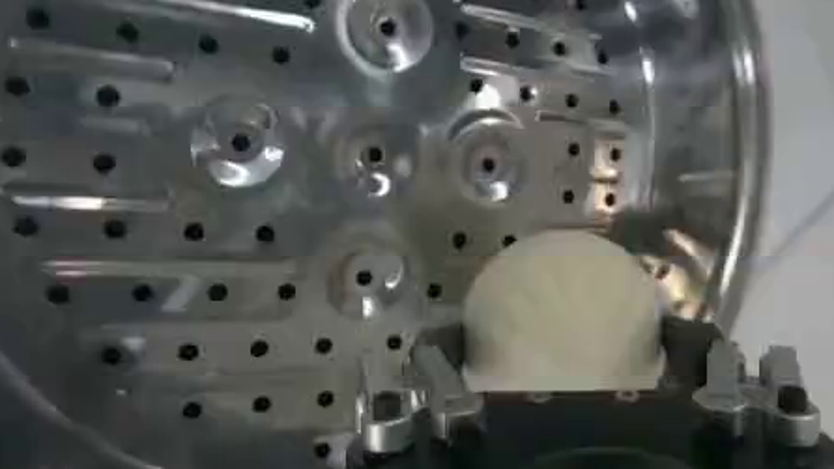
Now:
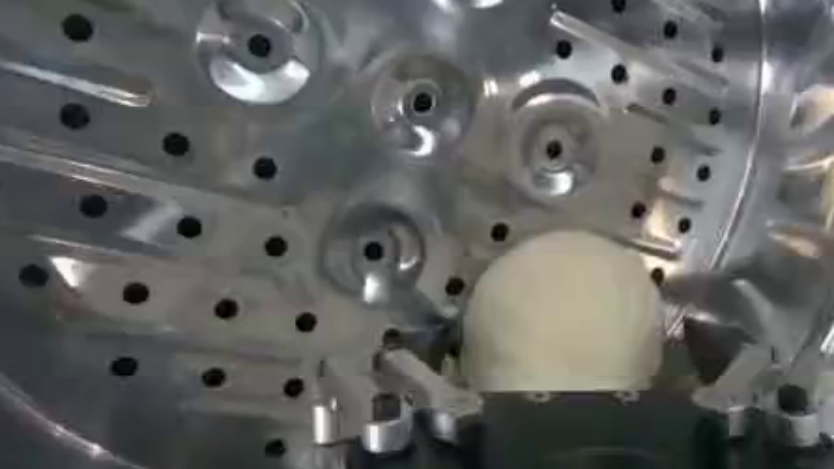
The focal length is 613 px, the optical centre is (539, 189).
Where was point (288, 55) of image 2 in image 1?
[263, 143]
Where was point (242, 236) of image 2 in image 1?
[259, 290]
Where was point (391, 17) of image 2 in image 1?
[336, 95]
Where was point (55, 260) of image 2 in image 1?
[124, 341]
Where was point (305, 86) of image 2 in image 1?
[282, 164]
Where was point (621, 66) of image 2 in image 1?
[526, 87]
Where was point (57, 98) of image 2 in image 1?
[100, 218]
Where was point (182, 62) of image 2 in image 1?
[186, 169]
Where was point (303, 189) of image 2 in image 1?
[298, 243]
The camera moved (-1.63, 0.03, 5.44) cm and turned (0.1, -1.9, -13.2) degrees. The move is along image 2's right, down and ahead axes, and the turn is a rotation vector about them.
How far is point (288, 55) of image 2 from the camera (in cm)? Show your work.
Match in image 1: (263, 143)
Lens distortion: small
Corrected for the turn = (263, 143) rotated by (-0.1, 1.9, 13.2) degrees = (304, 86)
Shift in y = 86 - 55 = 31 px
Pixels from centre = 86 - 189 = -103 px
Depth = (focal length * move down - pixels from centre * move ahead) / shift = (613 * 0.03 - (-103) * 5.44) / 31 = (18.39 - (-560.32)) / 31 = 578.71 / 31 = 18.7 cm
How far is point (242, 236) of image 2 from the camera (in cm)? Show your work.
Match in image 1: (259, 290)
Lens distortion: small
Corrected for the turn = (259, 290) rotated by (-0.1, 1.9, 13.2) degrees = (268, 226)
Shift in x = 268 - 242 = 26 px
Pixels from centre = 268 - 539 = -271 px
Depth = (focal length * move right - pixels from centre * move ahead) / shift = (613 * (-1.63) - (-271) * 5.44) / 26 = (-999.19 - (-1474.24)) / 26 = 475.05 / 26 = 18.3 cm
